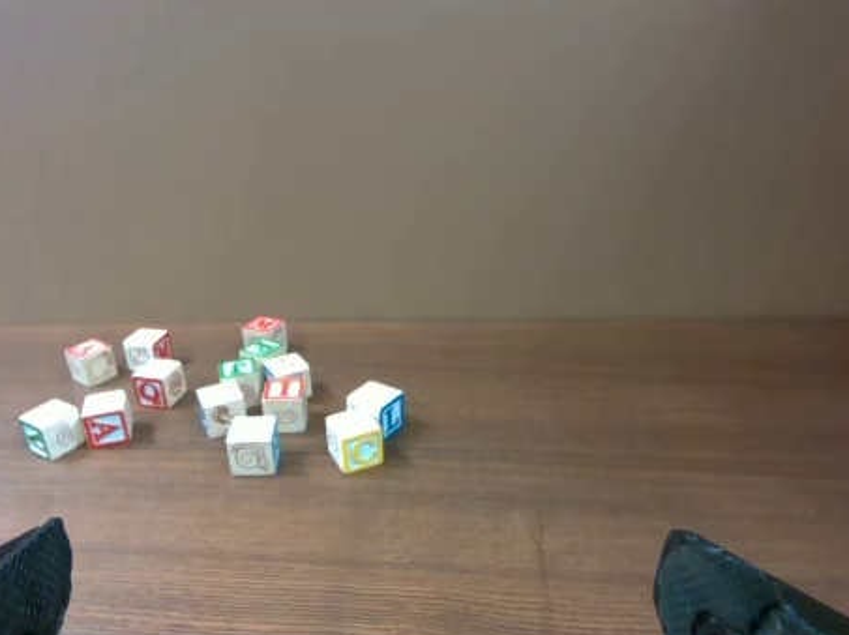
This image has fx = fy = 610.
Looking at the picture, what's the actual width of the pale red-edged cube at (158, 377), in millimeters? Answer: 41 mm
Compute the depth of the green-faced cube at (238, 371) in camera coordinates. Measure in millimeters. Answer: Estimated at 485 mm.
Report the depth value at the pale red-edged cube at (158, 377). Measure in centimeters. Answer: It's roughly 48.7 cm from the lens.
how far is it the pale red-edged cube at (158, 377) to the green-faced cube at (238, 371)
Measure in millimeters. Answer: Around 66 mm, point to point.
